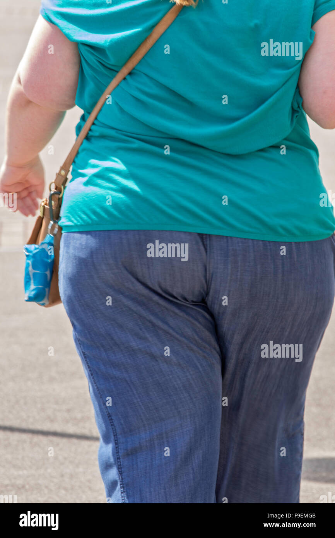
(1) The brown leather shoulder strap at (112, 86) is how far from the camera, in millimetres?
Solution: 1792
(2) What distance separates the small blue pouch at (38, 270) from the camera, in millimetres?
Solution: 2010
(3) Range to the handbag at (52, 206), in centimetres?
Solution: 199.8
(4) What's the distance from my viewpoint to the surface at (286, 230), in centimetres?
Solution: 177.5
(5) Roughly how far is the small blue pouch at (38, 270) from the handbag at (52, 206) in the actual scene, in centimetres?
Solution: 12.2
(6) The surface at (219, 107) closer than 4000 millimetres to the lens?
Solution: yes
